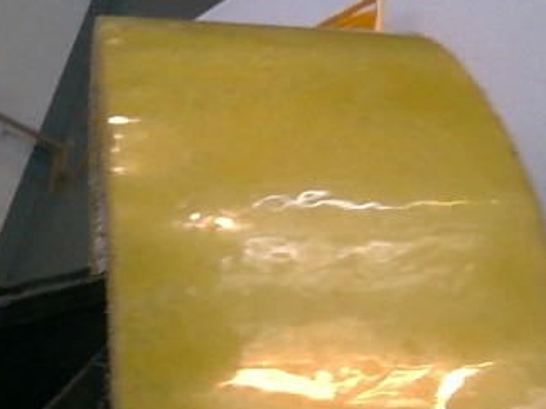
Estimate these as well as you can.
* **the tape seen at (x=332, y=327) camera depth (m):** 0.07
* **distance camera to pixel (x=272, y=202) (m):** 0.07
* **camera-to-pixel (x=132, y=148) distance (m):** 0.07
